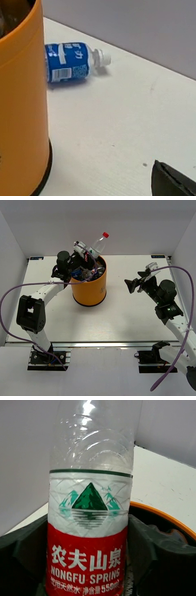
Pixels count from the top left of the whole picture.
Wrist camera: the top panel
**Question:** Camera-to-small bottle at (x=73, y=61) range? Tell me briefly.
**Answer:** Looks like 586 mm.

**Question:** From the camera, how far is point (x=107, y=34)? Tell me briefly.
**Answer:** It's roughly 698 mm from the lens.

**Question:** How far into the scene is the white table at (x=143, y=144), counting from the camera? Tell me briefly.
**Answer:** Maybe 542 mm.

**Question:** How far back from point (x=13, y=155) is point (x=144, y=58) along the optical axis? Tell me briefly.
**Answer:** 331 mm, approximately.

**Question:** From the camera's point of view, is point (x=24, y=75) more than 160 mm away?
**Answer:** yes

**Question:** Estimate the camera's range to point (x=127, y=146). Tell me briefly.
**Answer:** Estimated at 536 mm.

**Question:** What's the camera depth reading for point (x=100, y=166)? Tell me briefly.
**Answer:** I'd say 505 mm.

